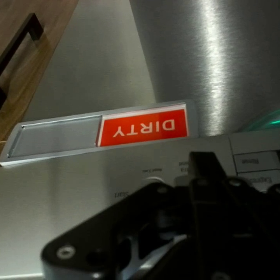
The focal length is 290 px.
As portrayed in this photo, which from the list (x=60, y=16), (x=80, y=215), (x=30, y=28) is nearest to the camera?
(x=80, y=215)

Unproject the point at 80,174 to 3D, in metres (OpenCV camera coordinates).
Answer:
(-0.046, 0.027, 0.223)

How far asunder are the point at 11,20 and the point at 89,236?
24.06 inches

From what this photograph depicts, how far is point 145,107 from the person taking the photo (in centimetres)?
26.7

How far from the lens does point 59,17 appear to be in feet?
1.774

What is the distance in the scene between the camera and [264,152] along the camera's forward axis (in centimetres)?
19.6

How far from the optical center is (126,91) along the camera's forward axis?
0.993 feet

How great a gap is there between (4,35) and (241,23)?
0.419 m

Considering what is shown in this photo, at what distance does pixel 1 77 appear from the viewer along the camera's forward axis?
0.420 metres

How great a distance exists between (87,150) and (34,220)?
0.067 metres

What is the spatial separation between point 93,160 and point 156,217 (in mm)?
123

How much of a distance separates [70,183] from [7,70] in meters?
0.290

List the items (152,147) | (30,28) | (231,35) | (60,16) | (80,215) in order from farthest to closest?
(60,16) → (30,28) → (231,35) → (152,147) → (80,215)

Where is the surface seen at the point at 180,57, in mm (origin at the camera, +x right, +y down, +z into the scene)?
(47, -95, 328)

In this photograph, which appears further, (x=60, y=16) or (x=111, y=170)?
(x=60, y=16)

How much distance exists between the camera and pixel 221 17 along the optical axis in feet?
1.235

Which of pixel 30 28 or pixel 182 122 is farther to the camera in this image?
pixel 30 28

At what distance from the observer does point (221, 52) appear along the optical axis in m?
0.319

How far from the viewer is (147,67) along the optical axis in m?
0.327

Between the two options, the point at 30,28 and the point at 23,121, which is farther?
the point at 30,28

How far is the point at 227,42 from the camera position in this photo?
0.331 meters

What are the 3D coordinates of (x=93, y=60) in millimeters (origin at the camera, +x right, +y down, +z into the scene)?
(-58, -99, 360)

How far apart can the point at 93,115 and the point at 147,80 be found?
7.6 cm
